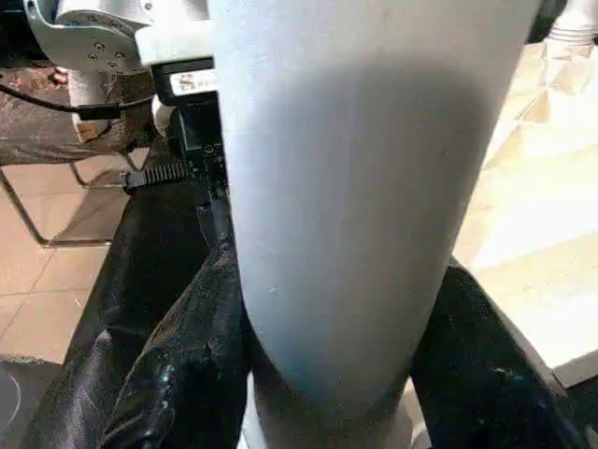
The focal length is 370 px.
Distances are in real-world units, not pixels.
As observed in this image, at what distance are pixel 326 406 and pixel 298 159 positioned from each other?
51 mm

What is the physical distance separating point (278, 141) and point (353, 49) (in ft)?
0.047

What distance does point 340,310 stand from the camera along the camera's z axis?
5.8cm

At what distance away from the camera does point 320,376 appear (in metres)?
0.068

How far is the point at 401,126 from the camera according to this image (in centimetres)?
4.4

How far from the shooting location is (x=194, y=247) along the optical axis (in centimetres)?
22.1

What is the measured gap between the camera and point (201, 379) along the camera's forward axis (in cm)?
5.6

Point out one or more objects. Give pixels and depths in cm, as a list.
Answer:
- tube (364,187): 4.8 cm

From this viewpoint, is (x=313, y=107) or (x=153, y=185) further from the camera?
(x=153, y=185)

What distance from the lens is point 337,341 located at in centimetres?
6.2

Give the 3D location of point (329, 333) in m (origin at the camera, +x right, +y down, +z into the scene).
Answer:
(0.005, 0.018, 0.061)

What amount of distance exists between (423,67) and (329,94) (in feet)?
0.035

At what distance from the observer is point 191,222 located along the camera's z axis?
0.242 metres

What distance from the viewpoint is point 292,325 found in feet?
0.204

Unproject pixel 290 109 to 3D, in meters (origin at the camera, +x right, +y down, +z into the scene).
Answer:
(-0.001, -0.014, 0.045)

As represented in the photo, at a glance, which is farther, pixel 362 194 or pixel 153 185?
pixel 153 185
